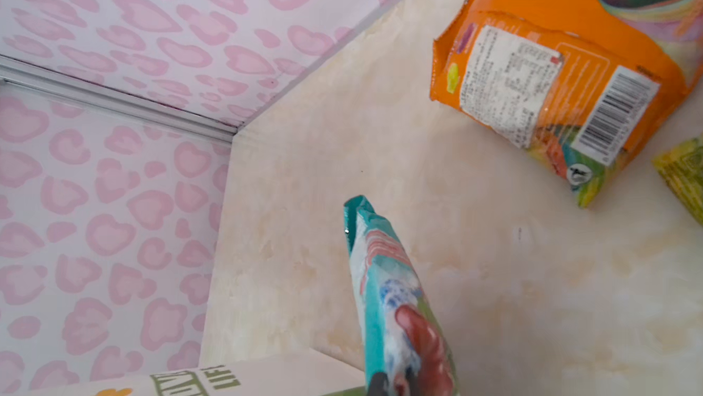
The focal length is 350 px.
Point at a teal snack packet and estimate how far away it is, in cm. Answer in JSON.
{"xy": [401, 333], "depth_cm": 9.5}
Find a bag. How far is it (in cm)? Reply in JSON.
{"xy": [580, 43], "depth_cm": 15.6}
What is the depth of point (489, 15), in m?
0.199
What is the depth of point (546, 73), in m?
0.167
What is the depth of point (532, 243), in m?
0.193
